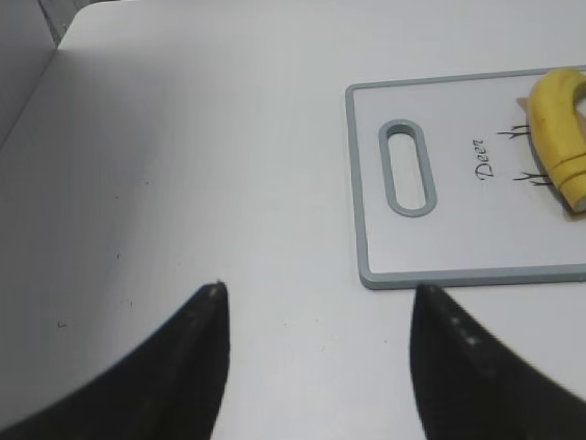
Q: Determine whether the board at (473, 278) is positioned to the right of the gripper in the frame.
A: yep
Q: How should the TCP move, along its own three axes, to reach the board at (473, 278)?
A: right 11.5cm, down 12.1cm and forward 22.4cm
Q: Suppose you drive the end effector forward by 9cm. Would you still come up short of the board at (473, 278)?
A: yep
